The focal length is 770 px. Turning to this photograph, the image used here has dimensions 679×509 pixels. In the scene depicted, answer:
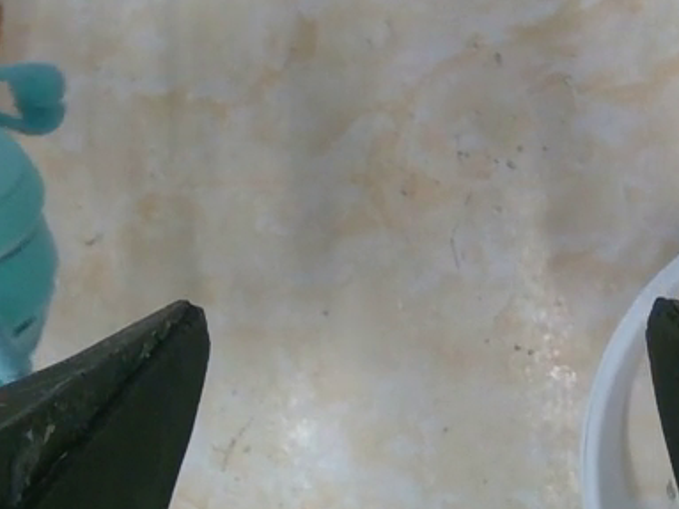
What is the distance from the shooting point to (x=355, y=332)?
0.339 m

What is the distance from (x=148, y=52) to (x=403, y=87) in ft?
0.429

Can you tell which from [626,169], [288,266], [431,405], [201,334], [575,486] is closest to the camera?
[201,334]

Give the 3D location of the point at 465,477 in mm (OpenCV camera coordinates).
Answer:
(53, 94, 323)

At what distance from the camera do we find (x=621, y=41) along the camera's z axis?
0.905ft

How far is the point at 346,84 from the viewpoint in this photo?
0.328 meters

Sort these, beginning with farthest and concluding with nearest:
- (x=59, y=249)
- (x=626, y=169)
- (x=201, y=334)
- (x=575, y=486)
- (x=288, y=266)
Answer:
(x=59, y=249)
(x=288, y=266)
(x=575, y=486)
(x=626, y=169)
(x=201, y=334)

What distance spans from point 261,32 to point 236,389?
0.163 m

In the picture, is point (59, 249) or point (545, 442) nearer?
point (545, 442)

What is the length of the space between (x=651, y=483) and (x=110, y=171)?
282 mm

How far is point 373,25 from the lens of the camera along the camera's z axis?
0.320 meters

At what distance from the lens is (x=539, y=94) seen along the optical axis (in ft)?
0.959

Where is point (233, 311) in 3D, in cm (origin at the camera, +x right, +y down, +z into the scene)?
(-4.7, 2.6, 36.5)

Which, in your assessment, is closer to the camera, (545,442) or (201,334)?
(201,334)

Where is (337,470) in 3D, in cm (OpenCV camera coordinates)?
(0.0, 9.6, 35.0)

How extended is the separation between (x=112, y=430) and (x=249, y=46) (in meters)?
0.264

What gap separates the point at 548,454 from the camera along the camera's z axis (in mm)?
306

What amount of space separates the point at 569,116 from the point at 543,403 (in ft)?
0.378

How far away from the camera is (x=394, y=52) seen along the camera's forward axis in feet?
1.040

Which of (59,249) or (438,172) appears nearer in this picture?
(438,172)

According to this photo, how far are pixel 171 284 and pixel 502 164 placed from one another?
0.560ft

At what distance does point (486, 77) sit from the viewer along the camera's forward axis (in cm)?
30.1

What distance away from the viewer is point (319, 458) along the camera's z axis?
35.3cm
